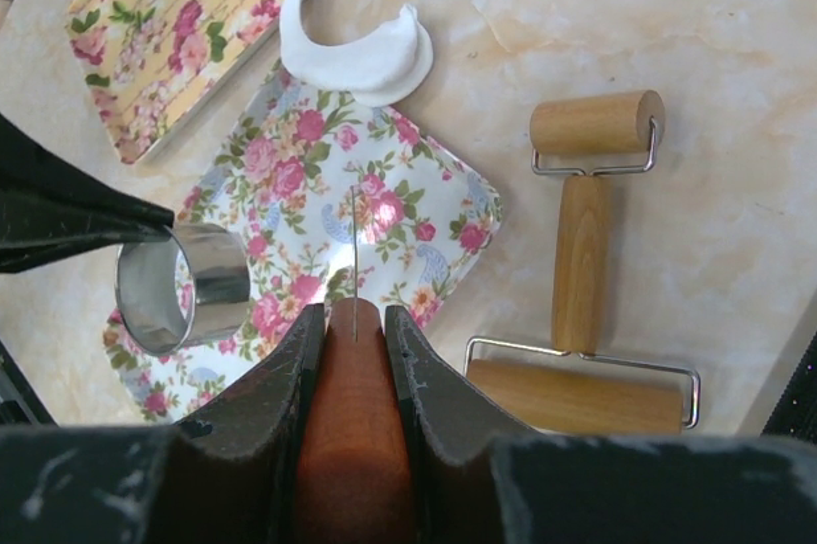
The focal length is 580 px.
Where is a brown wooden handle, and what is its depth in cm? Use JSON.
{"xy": [583, 215], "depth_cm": 28.9}
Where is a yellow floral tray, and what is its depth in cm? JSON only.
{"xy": [174, 12], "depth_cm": 49.9}
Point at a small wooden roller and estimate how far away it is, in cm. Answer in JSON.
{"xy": [567, 403], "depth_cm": 28.5}
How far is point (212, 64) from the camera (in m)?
0.47
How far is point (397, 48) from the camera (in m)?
0.36
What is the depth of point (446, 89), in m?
0.37
